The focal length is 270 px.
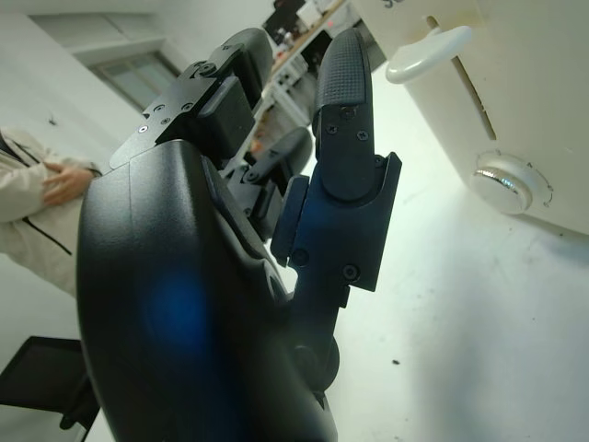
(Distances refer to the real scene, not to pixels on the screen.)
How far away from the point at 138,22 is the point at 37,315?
3.52 m

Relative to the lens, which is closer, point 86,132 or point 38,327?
point 38,327

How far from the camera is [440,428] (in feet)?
0.52

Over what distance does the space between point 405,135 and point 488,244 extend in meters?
0.20

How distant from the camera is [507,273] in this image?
184 millimetres

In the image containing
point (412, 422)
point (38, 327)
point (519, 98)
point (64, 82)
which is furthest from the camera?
point (64, 82)

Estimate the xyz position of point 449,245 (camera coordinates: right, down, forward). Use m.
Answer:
(0.134, 0.026, 0.225)

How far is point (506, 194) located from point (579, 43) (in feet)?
0.30

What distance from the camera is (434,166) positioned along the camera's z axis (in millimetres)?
291

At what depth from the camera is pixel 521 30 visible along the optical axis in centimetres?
9.8

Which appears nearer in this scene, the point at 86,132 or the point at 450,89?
the point at 450,89

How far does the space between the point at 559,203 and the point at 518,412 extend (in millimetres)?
116

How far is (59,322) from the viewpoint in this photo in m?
1.53

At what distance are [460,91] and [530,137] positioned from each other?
0.04 metres

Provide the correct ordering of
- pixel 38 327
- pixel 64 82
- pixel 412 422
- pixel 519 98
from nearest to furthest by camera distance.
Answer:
pixel 519 98 → pixel 412 422 → pixel 38 327 → pixel 64 82

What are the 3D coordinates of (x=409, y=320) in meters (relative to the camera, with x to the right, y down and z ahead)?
(0.094, 0.082, 0.210)

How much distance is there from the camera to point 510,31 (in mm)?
101

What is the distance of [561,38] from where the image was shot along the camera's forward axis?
0.293 ft

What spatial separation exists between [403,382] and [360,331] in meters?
0.05

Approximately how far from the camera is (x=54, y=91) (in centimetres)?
196.4

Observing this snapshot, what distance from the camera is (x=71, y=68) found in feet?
7.06

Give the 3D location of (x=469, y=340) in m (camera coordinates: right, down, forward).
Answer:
(0.118, 0.082, 0.176)
